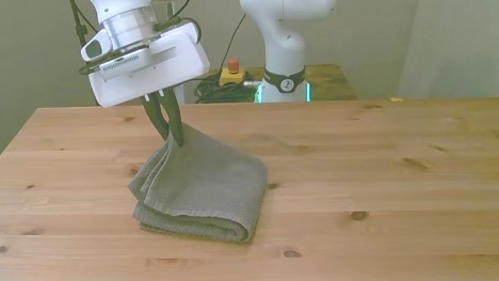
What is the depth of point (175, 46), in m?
0.64
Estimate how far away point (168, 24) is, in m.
0.65
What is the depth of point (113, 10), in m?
0.62
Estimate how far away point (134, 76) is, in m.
0.67
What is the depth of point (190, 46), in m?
0.64
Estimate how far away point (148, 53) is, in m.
0.66
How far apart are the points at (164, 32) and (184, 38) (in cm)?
4.1
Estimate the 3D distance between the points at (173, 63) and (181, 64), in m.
0.01
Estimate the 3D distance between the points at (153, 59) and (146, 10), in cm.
7.4
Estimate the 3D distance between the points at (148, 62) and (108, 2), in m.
0.10
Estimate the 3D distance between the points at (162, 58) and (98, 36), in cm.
10.3
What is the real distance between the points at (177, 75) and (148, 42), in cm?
6.7
